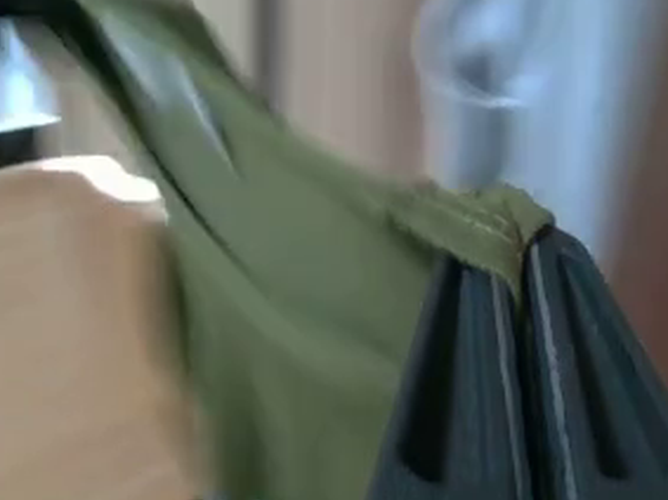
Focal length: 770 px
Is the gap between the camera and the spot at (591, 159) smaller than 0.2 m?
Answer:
no
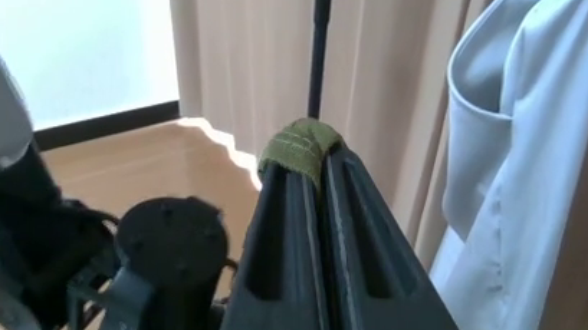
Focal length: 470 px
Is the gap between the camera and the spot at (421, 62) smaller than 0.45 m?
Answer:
no
